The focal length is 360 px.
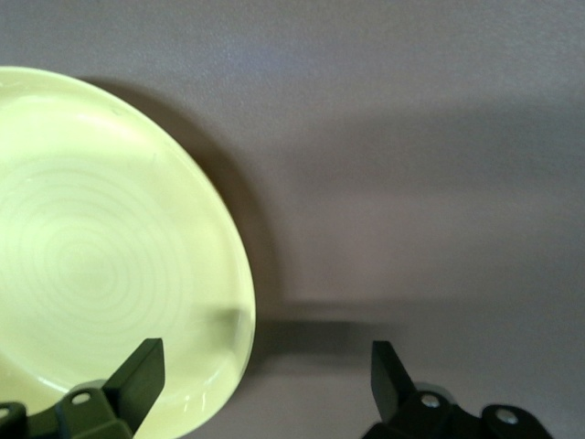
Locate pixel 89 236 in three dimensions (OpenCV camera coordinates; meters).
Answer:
(-0.096, 0.007, 0.163)

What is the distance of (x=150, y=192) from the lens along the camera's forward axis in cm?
15.0

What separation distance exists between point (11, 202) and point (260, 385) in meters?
0.149

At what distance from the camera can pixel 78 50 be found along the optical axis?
5.62 inches

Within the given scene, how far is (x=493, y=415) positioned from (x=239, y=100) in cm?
13.4

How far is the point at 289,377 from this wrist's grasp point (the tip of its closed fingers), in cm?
2.3

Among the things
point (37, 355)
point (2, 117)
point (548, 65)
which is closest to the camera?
point (548, 65)

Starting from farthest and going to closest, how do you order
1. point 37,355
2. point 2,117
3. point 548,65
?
point 37,355
point 2,117
point 548,65

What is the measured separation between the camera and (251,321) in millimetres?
152

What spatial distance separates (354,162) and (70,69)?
0.123 meters

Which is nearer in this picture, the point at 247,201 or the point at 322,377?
the point at 247,201

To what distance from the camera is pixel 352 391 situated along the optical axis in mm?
172

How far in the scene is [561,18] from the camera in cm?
11.6

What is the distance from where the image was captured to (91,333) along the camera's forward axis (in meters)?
0.180

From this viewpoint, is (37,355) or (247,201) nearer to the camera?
(247,201)

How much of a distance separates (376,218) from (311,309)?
0.052 meters

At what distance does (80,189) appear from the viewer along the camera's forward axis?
0.514 ft

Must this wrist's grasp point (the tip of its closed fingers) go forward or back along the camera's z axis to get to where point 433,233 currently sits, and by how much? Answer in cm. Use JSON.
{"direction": "back", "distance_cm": 2.1}

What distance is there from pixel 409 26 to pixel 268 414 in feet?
0.617

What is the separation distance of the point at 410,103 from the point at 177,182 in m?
0.096

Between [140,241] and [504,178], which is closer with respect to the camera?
[504,178]

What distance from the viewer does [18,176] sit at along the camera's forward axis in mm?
159

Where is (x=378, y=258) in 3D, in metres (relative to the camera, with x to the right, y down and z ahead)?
(0.035, 0.016, 0.150)

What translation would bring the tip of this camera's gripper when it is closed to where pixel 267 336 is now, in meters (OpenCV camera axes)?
(-0.002, -0.004, 0.006)

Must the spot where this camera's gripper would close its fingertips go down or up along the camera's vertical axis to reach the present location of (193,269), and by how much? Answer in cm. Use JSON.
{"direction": "up", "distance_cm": 3.8}

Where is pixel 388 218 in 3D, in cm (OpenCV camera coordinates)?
(3.8, -0.1, 14.4)

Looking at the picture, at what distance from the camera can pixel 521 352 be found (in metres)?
0.152
